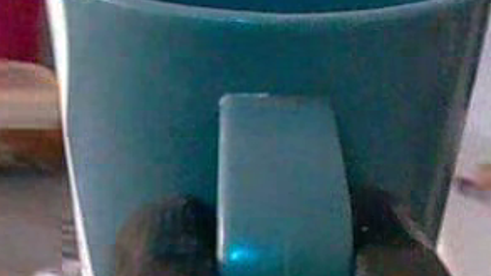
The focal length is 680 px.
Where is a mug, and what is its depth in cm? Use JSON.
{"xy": [262, 66], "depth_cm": 9.0}
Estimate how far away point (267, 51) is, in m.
0.090
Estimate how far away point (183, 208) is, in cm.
8.4
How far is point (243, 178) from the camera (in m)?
0.077
